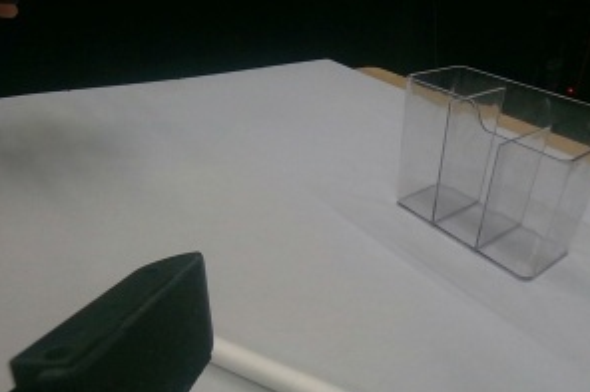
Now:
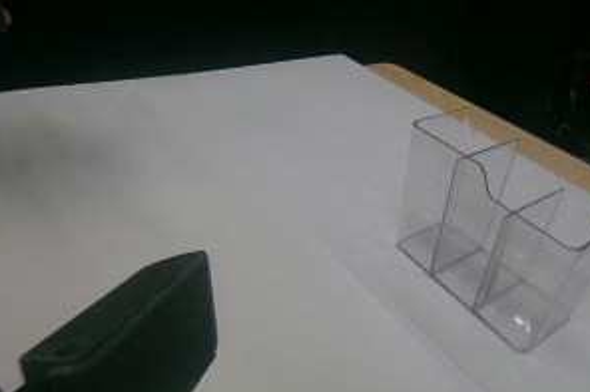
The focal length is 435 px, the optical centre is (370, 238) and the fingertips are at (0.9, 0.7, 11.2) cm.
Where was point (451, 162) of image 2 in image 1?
[445, 106]
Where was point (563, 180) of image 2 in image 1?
[552, 116]
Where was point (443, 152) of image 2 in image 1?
[437, 98]
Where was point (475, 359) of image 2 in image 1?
[481, 290]
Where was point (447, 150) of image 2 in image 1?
[441, 96]
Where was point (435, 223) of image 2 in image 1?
[432, 184]
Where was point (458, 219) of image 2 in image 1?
[453, 179]
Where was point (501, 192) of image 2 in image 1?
[495, 126]
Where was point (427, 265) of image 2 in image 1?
[428, 216]
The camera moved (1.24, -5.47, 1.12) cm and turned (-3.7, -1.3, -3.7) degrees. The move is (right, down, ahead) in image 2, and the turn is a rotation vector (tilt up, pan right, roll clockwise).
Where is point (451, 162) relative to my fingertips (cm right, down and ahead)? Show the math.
Match in image 1: (445, 106)
Lens distortion: small
With the camera's turn undone = (445, 106) rotated by (3.7, 1.3, 3.7) degrees = (466, 80)
Shift in y = 80 - 162 = -82 px
Pixels from centre = 80 - 238 = -158 px
Depth = (focal length * move down - pixels from centre * move ahead) / shift = (435 * (-5.47) - (-158) * 1.12) / (-82) = (-2379.45 - (-176.96)) / (-82) = -2202.49 / (-82) = 26.9 cm
Right of the camera = (x - centre x) * depth / focal length = (451 - 370) * 26.9 / 435 = 5.0 cm
Down from the camera = (y - centre y) * depth / focal length = (162 - 238) * 26.9 / 435 = -4.7 cm
Offset = (right, down, depth) - fingertips = (5.0, -4.7, 26.9) - (0.9, 0.7, 11.2) = (4.1, -5.4, 15.7) cm
Is that point where the fingertips would close? no
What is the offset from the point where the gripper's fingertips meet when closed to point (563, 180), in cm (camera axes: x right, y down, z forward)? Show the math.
Match in image 1: (552, 116)
Lens distortion: small
With the camera's turn undone = (552, 116) rotated by (3.7, 1.3, 3.7) degrees = (576, 97)
Shift in y = 97 - 180 = -83 px
Pixels from centre = 97 - 238 = -141 px
Depth = (focal length * move down - pixels from centre * move ahead) / shift = (435 * (-5.47) - (-141) * 1.12) / (-83) = (-2379.45 - (-157.92)) / (-83) = -2221.53 / (-83) = 26.8 cm
Right of the camera = (x - centre x) * depth / focal length = (563 - 370) * 26.8 / 435 = 11.9 cm
Down from the camera = (y - centre y) * depth / focal length = (180 - 238) * 26.8 / 435 = -3.6 cm
Offset = (right, down, depth) - fingertips = (11.9, -3.6, 26.8) - (0.9, 0.7, 11.2) = (11.0, -4.3, 15.6) cm
Is that point where the fingertips would close? no
